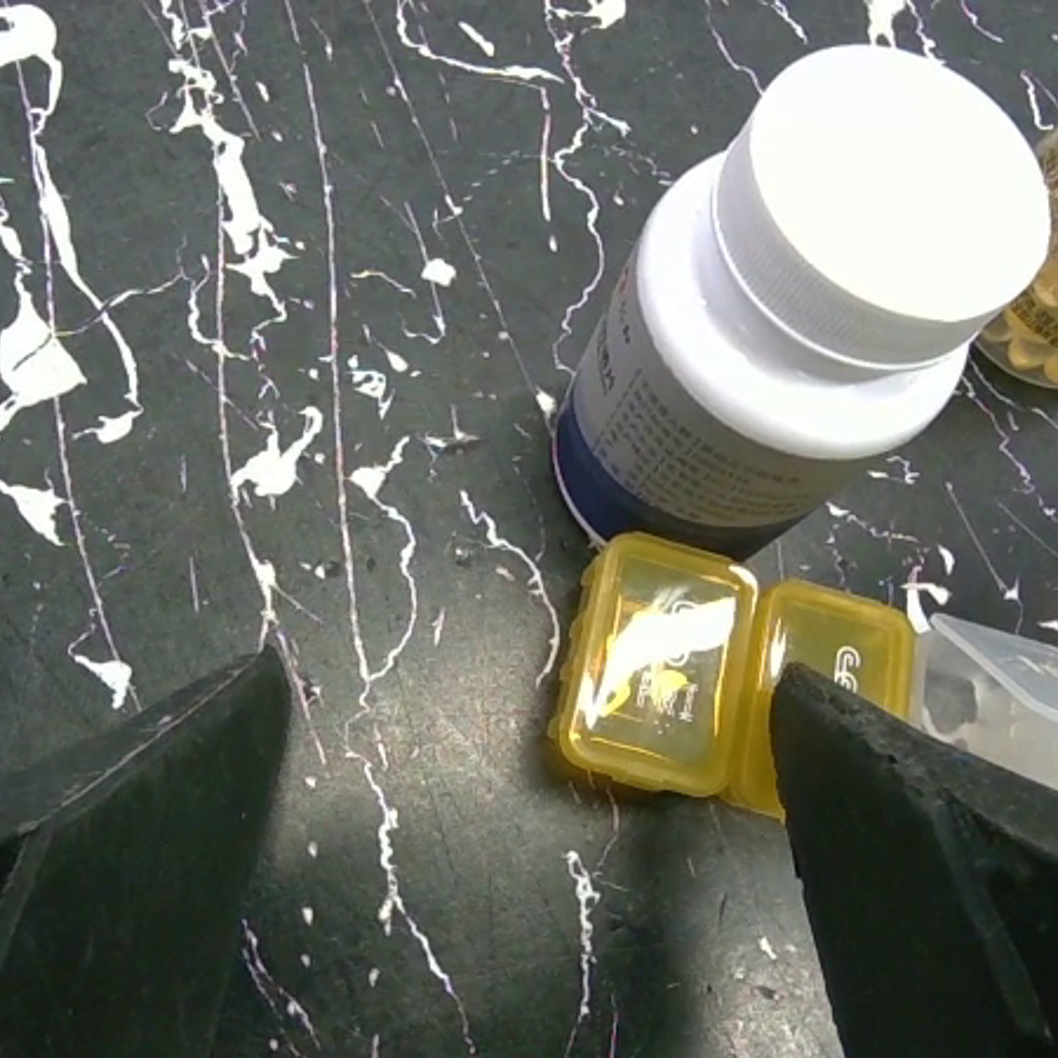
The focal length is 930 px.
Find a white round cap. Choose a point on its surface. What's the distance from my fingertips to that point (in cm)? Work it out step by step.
Where the fingertips would meet: at (521, 688), depth ~ 14.9 cm
White round cap: at (882, 212), depth ~ 10.5 cm
Forward = object depth - fingertip depth = 10.5 - 14.9 = -4.4 cm
Right of the fingertips ~ 4.2 cm
Down from the fingertips ~ -6.0 cm
Total distance = sqrt(forward**2 + right**2 + down**2) = sqrt((-4.4)**2 + 4.2**2 + (-6.0)**2) = 8.5 cm
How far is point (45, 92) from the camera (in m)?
0.188
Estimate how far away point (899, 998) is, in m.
0.096
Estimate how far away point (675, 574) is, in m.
0.155
